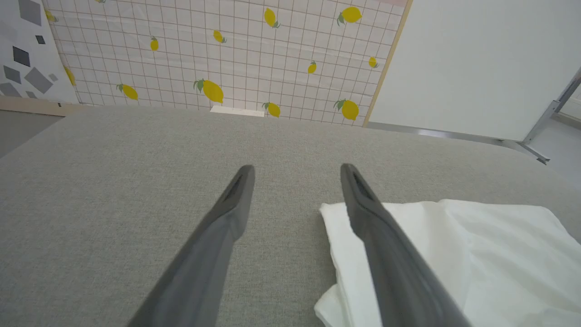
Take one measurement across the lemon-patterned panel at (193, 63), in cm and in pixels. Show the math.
Physical span ≈ 128.7 cm
Edge pixels: (62, 63), (385, 63)
Apparent span = 385 − 62 = 323 px
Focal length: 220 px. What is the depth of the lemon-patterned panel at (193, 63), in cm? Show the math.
Distance from the camera = focal length × physical span ÷ apparent span = 220 × 128.7 ÷ 323 = 87.7 cm
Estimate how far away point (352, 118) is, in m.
1.024
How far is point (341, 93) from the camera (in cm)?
95.0
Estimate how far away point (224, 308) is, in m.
0.179
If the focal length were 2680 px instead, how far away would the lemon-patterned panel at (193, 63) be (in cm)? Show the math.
Distance from the camera = focal length × physical span ÷ apparent span = 2680 × 128.7 ÷ 323 = 1067.9 cm
